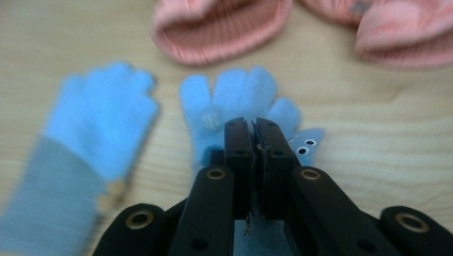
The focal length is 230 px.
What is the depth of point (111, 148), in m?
0.142
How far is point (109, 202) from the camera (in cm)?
12.7
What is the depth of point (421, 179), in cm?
12.0
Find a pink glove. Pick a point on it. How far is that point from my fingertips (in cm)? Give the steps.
Where the fingertips would meet: pixel (244, 141), depth ≈ 11.2 cm
Pink glove: pixel (206, 30), depth ≈ 15.9 cm
Ahead = object depth - fingertip depth = 15.9 - 11.2 = 4.7 cm
Right of the fingertips ≈ -2.2 cm
Down from the fingertips ≈ -7.3 cm
Straight-line distance = sqrt(ahead^2 + right^2 + down^2) = sqrt(4.7^2 + (-2.2)^2 + (-7.3)^2) = 9.0 cm
